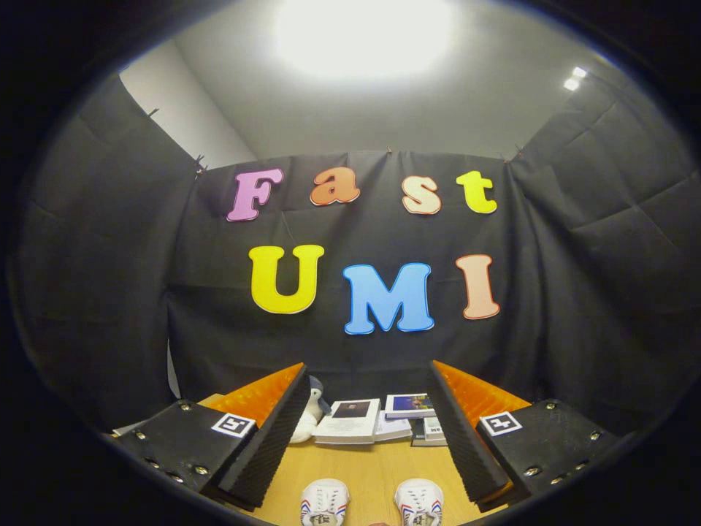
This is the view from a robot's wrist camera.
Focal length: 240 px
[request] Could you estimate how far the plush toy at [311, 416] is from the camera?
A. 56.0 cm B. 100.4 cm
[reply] A
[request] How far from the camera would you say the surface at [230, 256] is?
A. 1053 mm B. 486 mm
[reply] A
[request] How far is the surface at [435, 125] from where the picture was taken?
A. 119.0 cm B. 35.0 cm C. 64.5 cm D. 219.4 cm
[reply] D
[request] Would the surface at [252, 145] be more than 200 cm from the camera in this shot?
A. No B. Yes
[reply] B
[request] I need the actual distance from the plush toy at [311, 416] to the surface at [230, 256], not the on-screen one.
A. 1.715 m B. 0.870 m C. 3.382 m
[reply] B
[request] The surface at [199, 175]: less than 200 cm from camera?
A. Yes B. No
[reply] A
